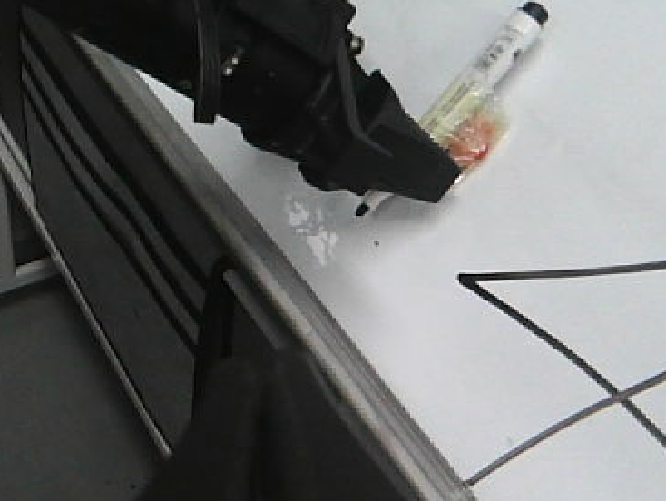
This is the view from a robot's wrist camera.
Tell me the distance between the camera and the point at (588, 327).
Roughly 38.4 centimetres.
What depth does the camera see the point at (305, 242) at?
Roughly 45.8 centimetres.
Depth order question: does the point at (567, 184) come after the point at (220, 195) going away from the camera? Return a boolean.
False
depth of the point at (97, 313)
Roughly 89.8 centimetres.
